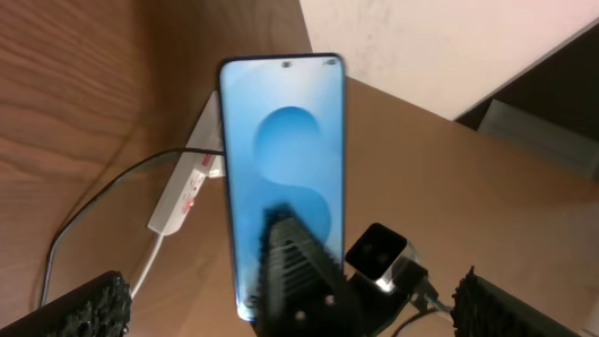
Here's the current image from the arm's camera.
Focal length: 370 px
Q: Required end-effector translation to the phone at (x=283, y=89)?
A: Left: 0.3 inches, up: 0.8 inches, forward: 5.0 inches
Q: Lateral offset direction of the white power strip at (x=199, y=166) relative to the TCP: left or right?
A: Left
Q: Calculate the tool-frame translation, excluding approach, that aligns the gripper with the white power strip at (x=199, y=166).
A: Left: 4.8 inches, down: 5.3 inches
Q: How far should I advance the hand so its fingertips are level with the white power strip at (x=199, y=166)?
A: Approximately 13.5 inches
